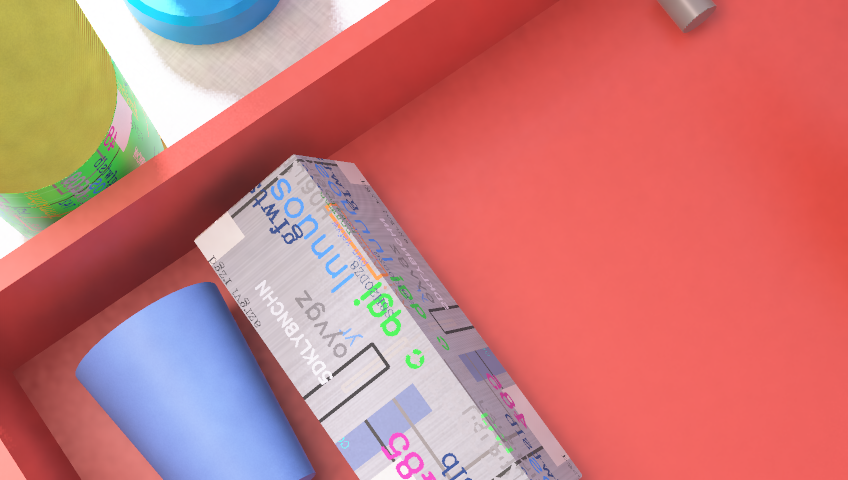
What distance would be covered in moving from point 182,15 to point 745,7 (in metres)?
0.310

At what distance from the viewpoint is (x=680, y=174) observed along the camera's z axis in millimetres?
750

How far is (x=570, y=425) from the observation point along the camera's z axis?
718 millimetres

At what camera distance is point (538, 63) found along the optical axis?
765 millimetres

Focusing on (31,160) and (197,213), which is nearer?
(31,160)

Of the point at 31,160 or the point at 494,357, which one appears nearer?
the point at 31,160

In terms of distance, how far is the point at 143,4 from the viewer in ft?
2.427

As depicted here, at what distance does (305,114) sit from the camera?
0.670 meters

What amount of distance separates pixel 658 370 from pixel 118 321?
28.6 cm

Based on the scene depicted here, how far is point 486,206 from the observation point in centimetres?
74.6

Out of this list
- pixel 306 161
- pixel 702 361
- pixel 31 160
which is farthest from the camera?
pixel 702 361

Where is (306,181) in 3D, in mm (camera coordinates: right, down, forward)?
(-55, -27, 650)

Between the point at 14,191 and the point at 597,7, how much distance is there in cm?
34.6

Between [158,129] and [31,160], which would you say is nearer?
[31,160]

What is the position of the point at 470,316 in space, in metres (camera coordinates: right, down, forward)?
(0.025, 0.040, 0.732)

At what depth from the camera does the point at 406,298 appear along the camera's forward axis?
2.116 feet

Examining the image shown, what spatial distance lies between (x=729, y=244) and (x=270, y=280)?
0.252 metres

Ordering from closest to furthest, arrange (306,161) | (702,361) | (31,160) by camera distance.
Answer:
1. (31,160)
2. (306,161)
3. (702,361)

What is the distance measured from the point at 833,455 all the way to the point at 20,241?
44.4cm

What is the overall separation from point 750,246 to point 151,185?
320 millimetres

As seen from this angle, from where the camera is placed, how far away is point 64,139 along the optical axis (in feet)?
1.840

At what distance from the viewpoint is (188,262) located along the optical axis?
73.9 cm

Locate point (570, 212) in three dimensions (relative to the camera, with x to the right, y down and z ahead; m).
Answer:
(0.079, -0.015, 0.745)
